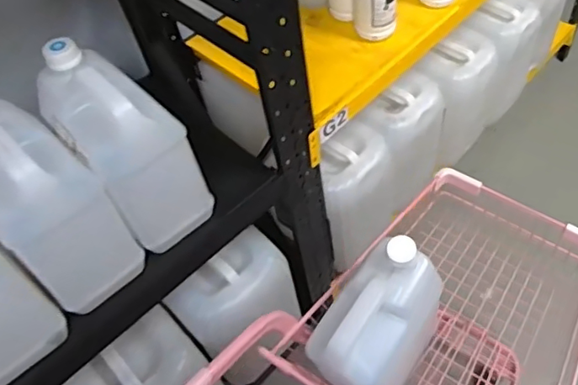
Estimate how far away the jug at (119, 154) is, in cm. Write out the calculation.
Edges: (49, 40), (196, 229)
True size ≈ 33.9 cm
Size in pixels = √((196 - 49)² + (229 - 40)²) = 239 px
Focal length ≈ 550 px
Distance from the camera = focal length · true size / size in pixels = 550 · 33.9 / 239 = 78.0 cm
